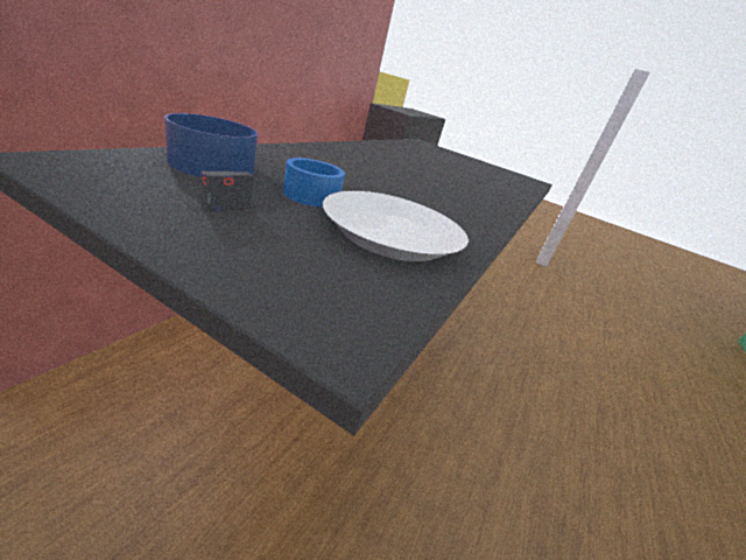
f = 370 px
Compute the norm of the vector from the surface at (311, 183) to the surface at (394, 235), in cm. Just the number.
14.7
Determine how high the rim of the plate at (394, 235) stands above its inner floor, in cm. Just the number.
2.3
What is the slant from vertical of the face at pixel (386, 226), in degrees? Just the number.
90
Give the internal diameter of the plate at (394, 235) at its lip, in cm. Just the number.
20.8
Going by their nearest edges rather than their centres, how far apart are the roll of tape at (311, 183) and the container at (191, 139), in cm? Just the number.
6.3
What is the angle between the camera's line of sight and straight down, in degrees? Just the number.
61
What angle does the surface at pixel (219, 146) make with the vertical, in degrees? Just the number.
1
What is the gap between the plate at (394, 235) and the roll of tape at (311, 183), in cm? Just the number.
1.1
